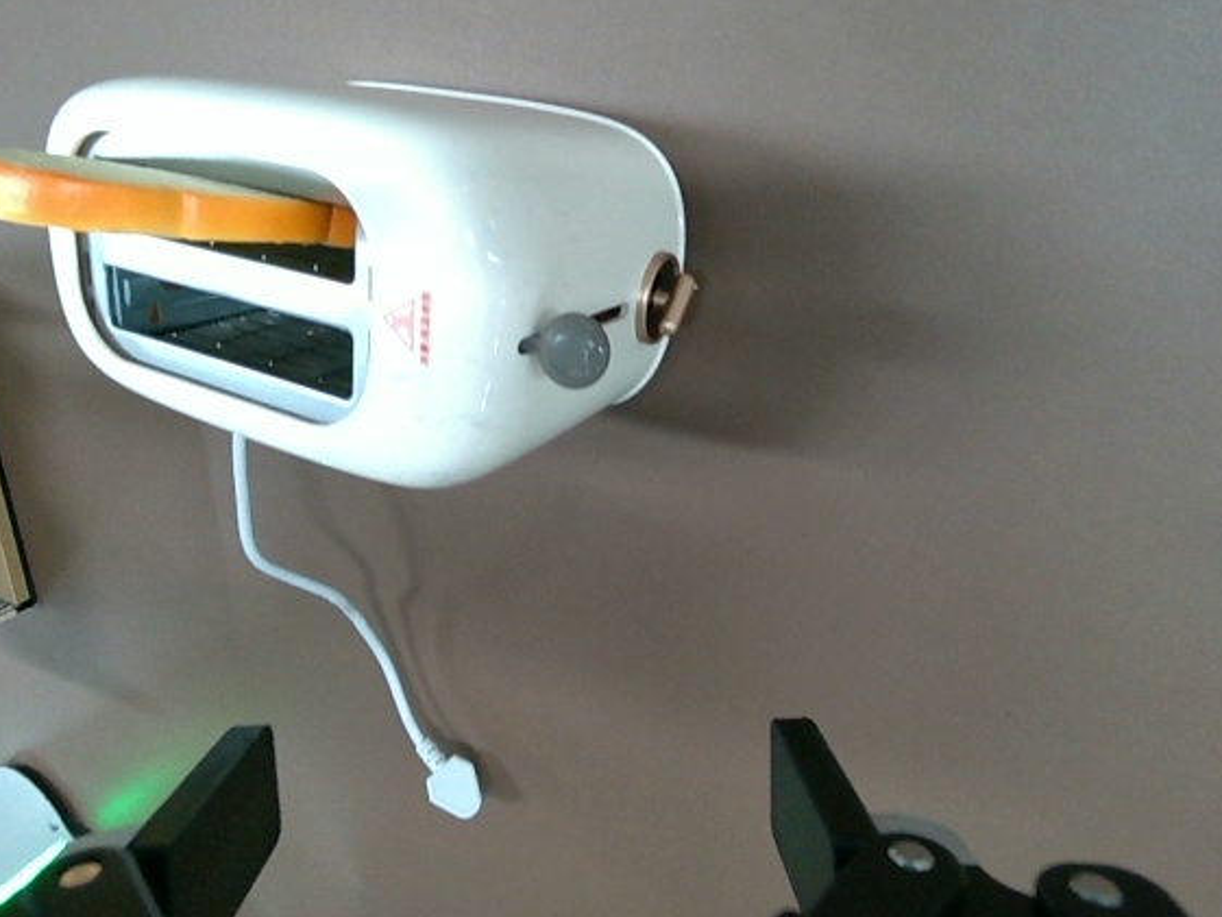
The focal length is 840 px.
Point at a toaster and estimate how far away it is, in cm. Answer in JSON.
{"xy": [504, 299], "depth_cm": 26.3}
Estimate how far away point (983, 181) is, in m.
0.329
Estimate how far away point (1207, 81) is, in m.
0.290
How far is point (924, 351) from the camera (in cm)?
35.7
